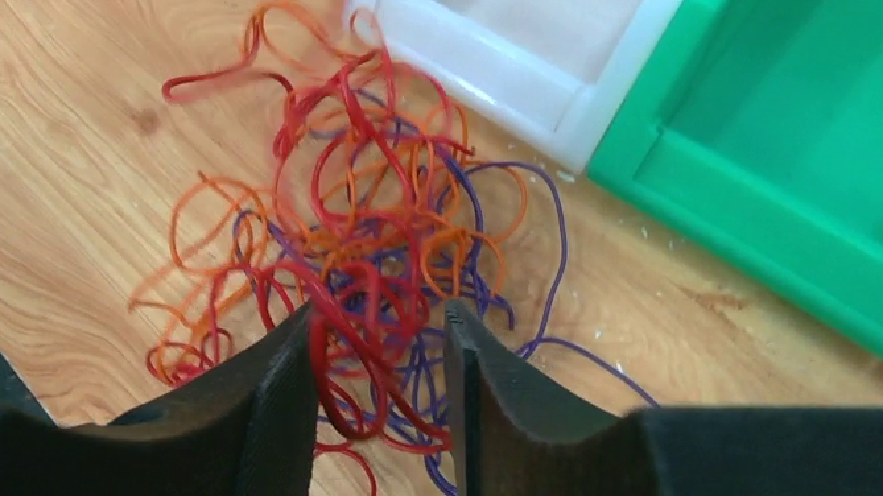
> In the photo, does the white bin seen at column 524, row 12 appear to the left of the hand?
no
> In the direction the gripper is pointing, how far off is the white bin?
17.1 centimetres
